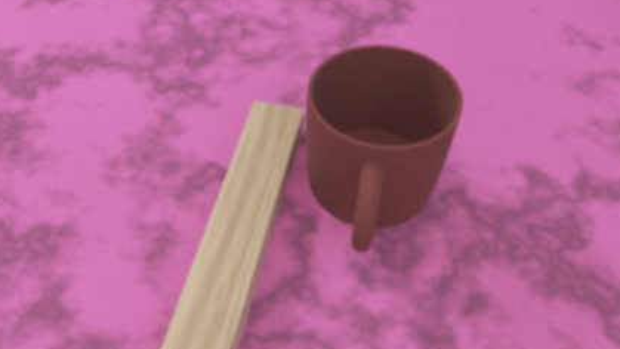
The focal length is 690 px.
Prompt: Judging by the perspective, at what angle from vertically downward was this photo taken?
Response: about 42 degrees

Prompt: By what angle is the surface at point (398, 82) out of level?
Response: about 88 degrees

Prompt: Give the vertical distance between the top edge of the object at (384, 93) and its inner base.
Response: about 56 mm

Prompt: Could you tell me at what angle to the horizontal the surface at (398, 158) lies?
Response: about 89 degrees

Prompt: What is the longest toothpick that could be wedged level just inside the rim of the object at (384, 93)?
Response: about 71 mm

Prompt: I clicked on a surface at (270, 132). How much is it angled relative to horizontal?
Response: about 0 degrees

